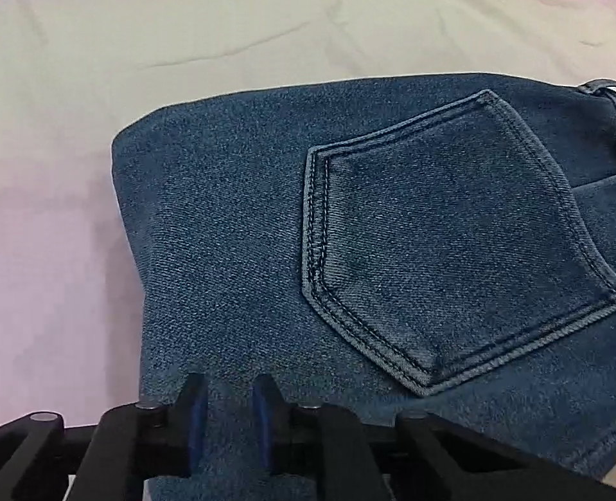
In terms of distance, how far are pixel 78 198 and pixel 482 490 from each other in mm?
250

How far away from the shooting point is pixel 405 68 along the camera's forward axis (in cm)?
34.8

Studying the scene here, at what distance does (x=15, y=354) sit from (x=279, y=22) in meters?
0.326

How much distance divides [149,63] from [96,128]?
0.078 m

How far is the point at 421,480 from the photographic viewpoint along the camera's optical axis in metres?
0.081

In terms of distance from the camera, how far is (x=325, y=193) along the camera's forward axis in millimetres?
193

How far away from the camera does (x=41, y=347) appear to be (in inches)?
7.54

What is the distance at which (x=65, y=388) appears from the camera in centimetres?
18.2

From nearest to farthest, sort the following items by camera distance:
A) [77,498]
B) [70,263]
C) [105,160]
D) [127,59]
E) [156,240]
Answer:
[77,498] < [156,240] < [70,263] < [105,160] < [127,59]

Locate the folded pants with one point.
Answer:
[388,253]

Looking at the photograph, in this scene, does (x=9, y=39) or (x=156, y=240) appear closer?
(x=156, y=240)

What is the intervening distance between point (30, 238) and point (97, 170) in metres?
0.059

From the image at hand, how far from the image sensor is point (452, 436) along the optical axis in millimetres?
92

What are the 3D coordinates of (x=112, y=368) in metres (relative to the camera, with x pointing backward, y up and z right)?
(-0.191, -0.052, -0.085)

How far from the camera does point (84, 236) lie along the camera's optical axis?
0.759 ft

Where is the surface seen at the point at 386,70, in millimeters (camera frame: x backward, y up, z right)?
(-343, 137, 63)

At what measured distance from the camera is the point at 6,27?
1.151 ft

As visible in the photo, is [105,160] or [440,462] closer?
[440,462]
